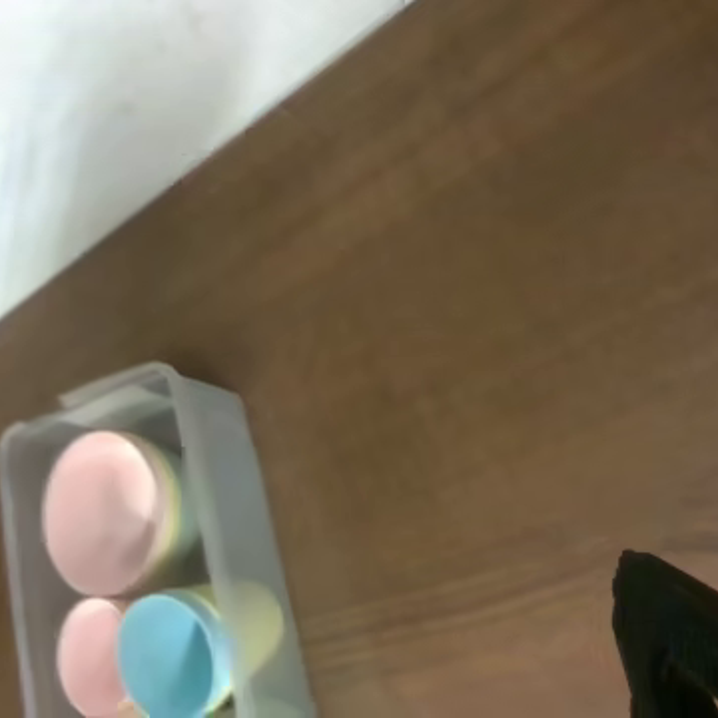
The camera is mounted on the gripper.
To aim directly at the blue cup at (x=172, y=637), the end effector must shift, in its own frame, down.
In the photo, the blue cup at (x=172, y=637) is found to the left of the gripper.
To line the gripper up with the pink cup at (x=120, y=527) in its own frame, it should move 0.116 m to the left and 0.249 m down.
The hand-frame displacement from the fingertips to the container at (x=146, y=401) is 0.098 m to the left, 0.166 m down and 0.364 m forward.
